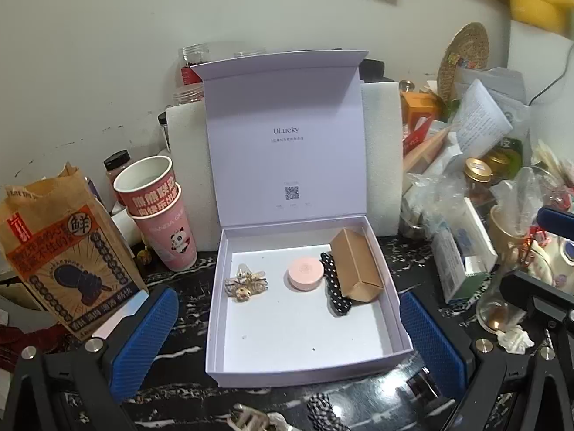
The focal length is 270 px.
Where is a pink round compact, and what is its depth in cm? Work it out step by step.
Pixel: (304, 272)
Endpoints: (287, 274), (323, 274)
Size in the image = 323 - 287 = 36 px
True size ≈ 5.2 cm
Distance from the camera = focal length · true size / size in the image = 270 · 5.2 / 36 = 39.0 cm
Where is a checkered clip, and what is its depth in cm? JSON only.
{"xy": [334, 425], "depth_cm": 20.3}
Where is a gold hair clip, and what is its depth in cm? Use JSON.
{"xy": [245, 286], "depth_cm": 36.1}
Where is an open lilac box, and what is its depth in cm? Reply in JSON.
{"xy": [390, 299], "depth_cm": 30.8}
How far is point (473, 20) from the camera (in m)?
0.531
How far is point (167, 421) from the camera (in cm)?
22.7
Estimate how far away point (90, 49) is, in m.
0.356
